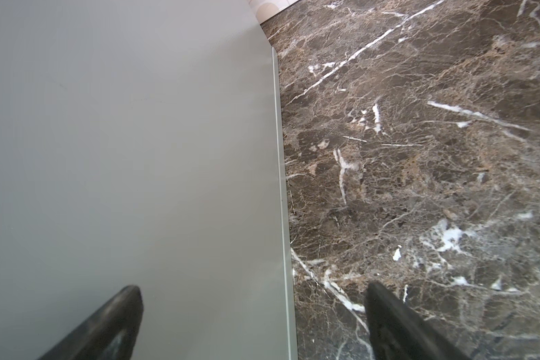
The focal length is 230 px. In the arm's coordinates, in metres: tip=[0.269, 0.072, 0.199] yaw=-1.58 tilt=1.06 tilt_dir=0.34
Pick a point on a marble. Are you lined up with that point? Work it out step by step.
Marble: at (429, 57)
Going straight down, the gripper lands at: (346, 296)
Offset right in the image ≈ 0.148 m
Offset up in the image ≈ 0.245 m
Image right, in the arm's axes = (cos(yaw), sin(yaw)) = (cos(-1.58), sin(-1.58)) = (-0.009, -1.000)
Image up, in the arm's axes = (-sin(yaw), cos(yaw)) = (1.000, -0.009)
Move = offset right · image right + offset up · image up = 0.148 · (-0.009, -1.000) + 0.245 · (1.000, -0.009) = (0.244, -0.150) m
Goal = tip + move = (0.269, 0.072) + (0.244, -0.150) = (0.513, -0.078) m
Length of the move = √(0.244² + (-0.150)²) = 0.286 m
Lined up (within 0.02 m)? 0.286 ≥ 0.02, so no
